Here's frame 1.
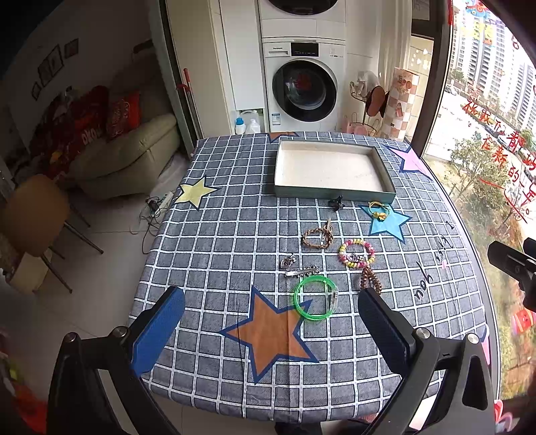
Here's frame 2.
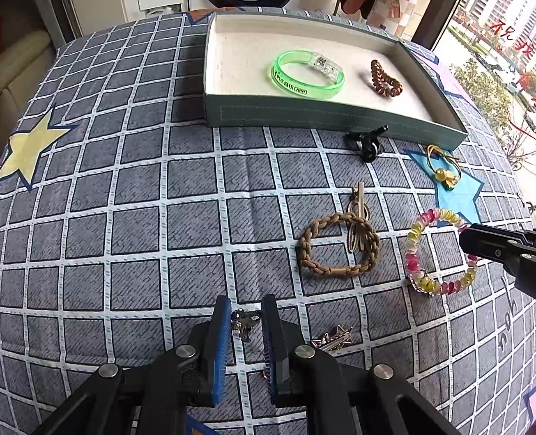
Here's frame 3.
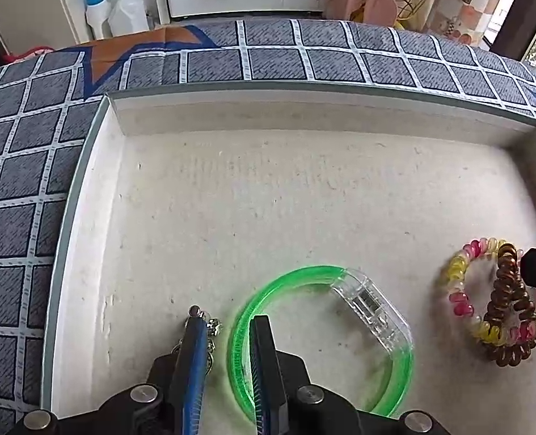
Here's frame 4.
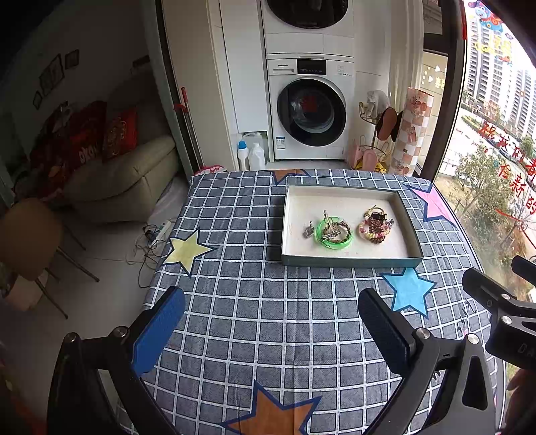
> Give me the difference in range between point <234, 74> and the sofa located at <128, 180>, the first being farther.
189 mm.
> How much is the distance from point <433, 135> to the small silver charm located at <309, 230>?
1216 mm.
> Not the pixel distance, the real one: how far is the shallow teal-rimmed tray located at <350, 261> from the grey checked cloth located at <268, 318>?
176 mm.
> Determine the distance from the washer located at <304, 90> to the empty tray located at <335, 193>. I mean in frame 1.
1194 mm.
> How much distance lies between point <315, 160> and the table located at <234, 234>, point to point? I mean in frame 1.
310 mm.
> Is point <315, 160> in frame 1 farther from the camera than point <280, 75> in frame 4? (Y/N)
N.
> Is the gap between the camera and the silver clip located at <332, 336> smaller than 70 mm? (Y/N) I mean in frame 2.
N.
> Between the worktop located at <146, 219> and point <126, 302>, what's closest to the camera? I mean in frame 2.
Point <126, 302>.
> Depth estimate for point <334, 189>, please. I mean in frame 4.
491 mm.
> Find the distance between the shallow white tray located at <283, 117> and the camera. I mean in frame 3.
192 mm.
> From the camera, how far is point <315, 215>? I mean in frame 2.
183 mm.
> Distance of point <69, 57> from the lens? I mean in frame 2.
254 mm.
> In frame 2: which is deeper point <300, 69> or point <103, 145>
Point <300, 69>.
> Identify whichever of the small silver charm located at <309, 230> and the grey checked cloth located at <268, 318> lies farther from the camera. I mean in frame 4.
The small silver charm.
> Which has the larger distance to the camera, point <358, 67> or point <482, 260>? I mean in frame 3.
Point <358, 67>.
